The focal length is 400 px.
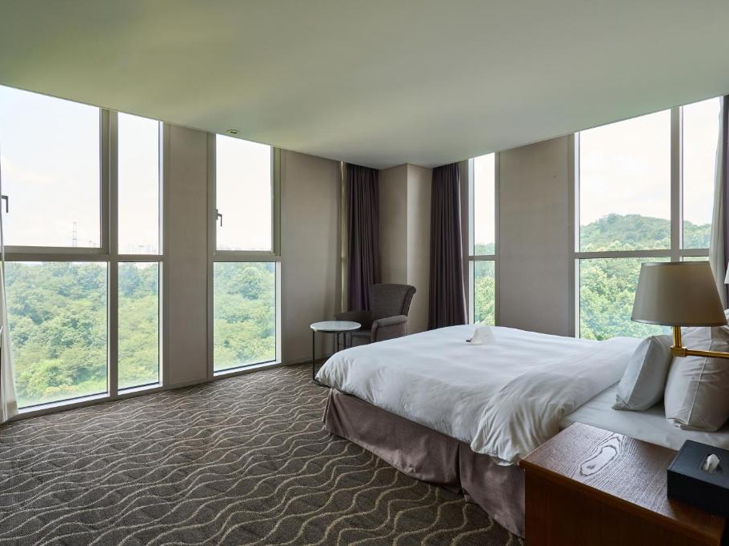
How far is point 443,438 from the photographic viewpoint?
2.19 metres

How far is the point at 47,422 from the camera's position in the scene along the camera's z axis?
9.82 ft

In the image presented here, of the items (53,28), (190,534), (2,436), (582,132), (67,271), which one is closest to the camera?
(190,534)

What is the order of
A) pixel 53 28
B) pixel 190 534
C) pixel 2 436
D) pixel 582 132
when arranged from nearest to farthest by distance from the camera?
1. pixel 190 534
2. pixel 53 28
3. pixel 2 436
4. pixel 582 132

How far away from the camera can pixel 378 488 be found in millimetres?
2189

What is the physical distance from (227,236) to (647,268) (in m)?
3.85

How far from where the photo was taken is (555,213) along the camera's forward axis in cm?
434

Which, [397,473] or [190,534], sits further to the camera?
[397,473]

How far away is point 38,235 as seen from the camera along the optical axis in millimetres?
3192

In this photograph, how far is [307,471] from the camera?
2346 mm

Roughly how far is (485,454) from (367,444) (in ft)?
3.10

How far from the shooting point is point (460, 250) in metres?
5.08

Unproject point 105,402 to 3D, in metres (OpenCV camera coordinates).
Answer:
(-2.33, 1.16, 3.45)

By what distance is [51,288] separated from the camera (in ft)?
10.7

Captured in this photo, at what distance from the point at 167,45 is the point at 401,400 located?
257 cm

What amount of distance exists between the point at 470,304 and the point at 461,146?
76.7 inches

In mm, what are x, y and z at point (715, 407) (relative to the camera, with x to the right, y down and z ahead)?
(1304, 501, 1537)

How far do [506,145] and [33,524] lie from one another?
4.88 meters

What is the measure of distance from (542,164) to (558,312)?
1.63 meters

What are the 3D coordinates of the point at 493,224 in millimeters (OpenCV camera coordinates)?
(1563, -594, 4911)

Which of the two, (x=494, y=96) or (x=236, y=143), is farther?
(x=236, y=143)

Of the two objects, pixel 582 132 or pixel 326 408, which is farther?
pixel 582 132

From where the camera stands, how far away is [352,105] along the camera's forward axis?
3349mm
